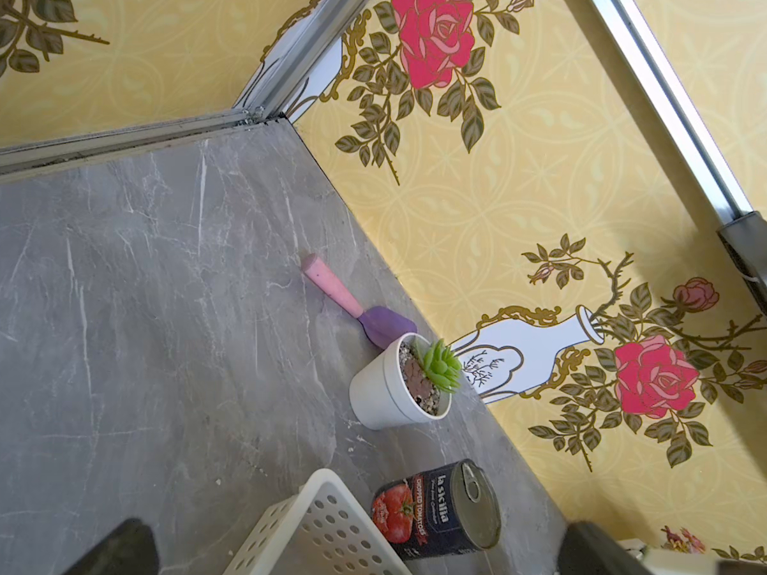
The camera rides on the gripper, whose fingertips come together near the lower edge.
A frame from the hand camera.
**Give the lateral move that would center the gripper on the white pot at (383, 405). (Unit: mm) Answer in JSON. Use signs: + is right.**
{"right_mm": 36}

**Tell me how much farther the gripper must advance to line up with the white pot at (383, 405). (Unit: mm) Answer in JSON.**
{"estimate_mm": 299}

**how much further does the gripper need to advance to be level with the dark can at (434, 512)
(Unit: mm) Answer in JSON.**
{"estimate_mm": 205}

